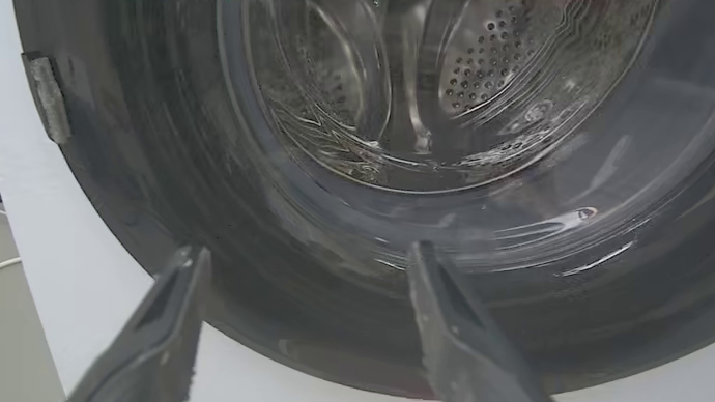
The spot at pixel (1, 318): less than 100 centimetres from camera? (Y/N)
Y
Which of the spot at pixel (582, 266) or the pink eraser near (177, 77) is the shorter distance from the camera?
Pink eraser not found
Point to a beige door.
Not in frame
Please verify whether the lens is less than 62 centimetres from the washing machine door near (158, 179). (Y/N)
Y
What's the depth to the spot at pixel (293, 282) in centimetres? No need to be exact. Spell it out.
Thirty-four centimetres
